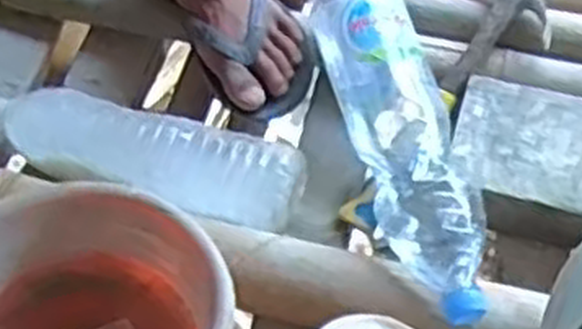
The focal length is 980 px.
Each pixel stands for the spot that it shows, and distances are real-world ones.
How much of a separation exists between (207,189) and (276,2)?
20.0 cm

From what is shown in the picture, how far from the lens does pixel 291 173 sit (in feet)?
2.80

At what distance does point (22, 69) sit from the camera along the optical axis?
1.04 metres

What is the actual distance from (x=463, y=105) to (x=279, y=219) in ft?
0.65

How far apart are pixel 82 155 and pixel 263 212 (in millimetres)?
176

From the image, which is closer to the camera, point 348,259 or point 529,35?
point 348,259

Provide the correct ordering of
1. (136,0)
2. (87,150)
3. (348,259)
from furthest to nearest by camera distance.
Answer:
(136,0)
(87,150)
(348,259)

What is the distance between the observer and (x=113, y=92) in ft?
3.35

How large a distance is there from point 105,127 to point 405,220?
11.24 inches

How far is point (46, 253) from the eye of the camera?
2.521 feet

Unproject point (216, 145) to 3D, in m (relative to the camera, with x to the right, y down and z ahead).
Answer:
(-0.066, -0.016, 0.867)

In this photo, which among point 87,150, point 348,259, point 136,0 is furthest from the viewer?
point 136,0

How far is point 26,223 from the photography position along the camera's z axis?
0.75 metres

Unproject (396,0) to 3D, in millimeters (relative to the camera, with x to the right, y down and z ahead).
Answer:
(97, -150, 893)

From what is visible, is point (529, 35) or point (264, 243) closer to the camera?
point (264, 243)

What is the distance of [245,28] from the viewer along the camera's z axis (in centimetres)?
90.4

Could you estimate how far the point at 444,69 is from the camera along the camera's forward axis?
904 mm

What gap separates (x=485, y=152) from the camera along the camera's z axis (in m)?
0.86

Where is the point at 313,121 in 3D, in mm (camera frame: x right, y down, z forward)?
(24, -44, 1002)

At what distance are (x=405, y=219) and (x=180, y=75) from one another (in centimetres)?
34.3

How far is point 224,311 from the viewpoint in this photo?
68.2 centimetres

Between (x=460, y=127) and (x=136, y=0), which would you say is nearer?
(x=460, y=127)

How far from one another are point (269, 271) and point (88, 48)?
35.1cm
